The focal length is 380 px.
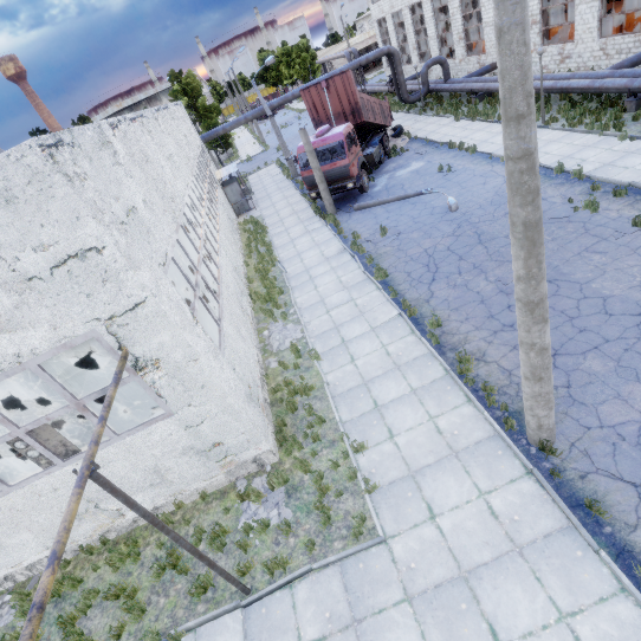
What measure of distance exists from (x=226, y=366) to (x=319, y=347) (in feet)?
13.8

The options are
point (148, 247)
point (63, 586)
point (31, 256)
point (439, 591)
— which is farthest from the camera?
point (63, 586)

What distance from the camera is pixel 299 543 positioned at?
7.74m

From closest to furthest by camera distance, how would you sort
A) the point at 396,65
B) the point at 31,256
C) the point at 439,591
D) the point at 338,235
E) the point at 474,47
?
the point at 31,256 → the point at 439,591 → the point at 338,235 → the point at 396,65 → the point at 474,47

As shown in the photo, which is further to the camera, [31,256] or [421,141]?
[421,141]

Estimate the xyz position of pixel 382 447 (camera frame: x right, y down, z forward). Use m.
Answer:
(1.43, 2.93, 8.73)

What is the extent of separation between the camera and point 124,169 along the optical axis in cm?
826

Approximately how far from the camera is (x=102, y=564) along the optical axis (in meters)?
9.10

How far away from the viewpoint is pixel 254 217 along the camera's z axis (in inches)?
1037

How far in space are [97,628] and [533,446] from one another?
978 centimetres

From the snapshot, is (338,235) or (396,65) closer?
(338,235)

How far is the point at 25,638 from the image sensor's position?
3.33 m

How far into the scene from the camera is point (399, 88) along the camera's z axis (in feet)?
103

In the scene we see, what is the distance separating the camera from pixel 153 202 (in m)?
9.17

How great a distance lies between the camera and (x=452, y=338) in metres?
10.5

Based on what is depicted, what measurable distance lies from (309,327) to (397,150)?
17.6m

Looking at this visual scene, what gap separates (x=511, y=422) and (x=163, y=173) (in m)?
11.7

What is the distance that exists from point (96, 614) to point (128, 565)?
0.98 metres

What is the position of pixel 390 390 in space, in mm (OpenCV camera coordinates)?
(1846, 1844, 9931)

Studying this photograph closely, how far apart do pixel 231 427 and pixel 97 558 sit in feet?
16.1

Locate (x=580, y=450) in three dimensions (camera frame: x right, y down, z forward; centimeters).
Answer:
(488, 243, 716)

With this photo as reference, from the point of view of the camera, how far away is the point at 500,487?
282 inches

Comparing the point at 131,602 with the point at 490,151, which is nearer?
the point at 131,602
